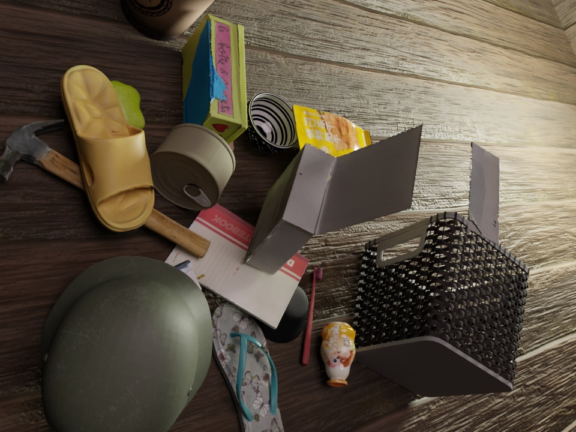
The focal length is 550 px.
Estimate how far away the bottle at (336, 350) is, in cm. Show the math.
Edges: (338, 321), (338, 386)
Real span parallel to the image plane ≈ 11.6 cm
Apparent span = 386 − 321 = 65 px
Depth = focal length × real span / apparent span = 550 × 11.6 / 65 = 98.2 cm
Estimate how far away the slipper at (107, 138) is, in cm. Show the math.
Edges: (89, 65), (130, 230)
Real span parallel to the image plane ≈ 25.1 cm
Apparent span = √((130 − 89)² + (230 − 65)²) = 170 px
Depth = focal length × real span / apparent span = 550 × 25.1 / 170 = 81.2 cm
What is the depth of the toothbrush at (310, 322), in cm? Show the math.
Edges: (318, 267), (304, 365)
Real span parallel to the image plane ≈ 18.1 cm
Apparent span = √((318 − 304)² + (365 − 267)²) = 99 px
Depth = focal length × real span / apparent span = 550 × 18.1 / 99 = 100.6 cm
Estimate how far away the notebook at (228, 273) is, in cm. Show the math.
Edges: (188, 228), (293, 293)
Real span parallel to the image plane ≈ 20.8 cm
Apparent span = √((293 − 188)² + (293 − 228)²) = 123 px
Depth = focal length × real span / apparent span = 550 × 20.8 / 123 = 93.0 cm
